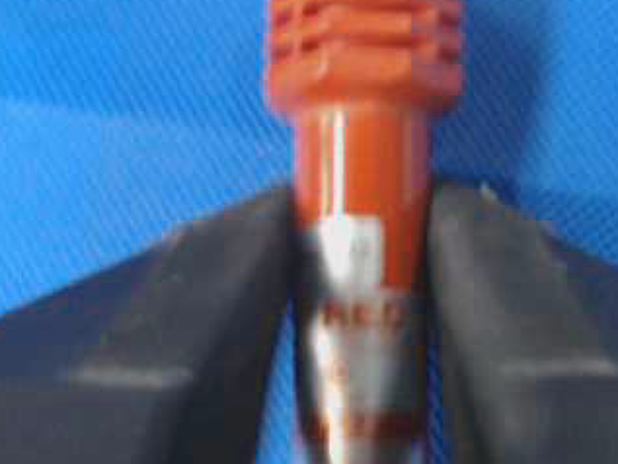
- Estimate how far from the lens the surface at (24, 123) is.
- The camera is 6.4 inches from the surface at (24, 123).
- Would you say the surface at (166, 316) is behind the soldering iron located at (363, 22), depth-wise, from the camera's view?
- no
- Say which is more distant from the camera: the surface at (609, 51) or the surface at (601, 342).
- The more distant is the surface at (609, 51).
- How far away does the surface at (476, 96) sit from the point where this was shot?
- Around 6.1 inches.
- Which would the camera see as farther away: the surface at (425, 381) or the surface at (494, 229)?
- The surface at (425, 381) lies farther out.
